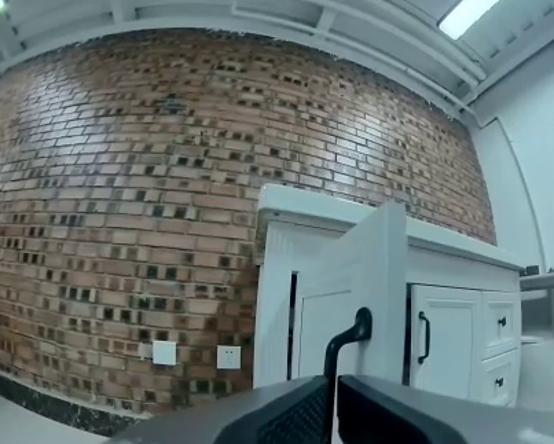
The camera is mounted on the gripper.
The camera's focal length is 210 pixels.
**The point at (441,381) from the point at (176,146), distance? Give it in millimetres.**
approx. 1332 millimetres

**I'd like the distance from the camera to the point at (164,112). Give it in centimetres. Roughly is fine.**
approx. 104 centimetres

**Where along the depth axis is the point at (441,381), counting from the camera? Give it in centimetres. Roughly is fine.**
approx. 31 centimetres

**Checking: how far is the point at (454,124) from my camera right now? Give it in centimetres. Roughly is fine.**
approx. 162 centimetres

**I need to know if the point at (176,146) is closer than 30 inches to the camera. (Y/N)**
N

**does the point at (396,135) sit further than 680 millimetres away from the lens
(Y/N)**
Y

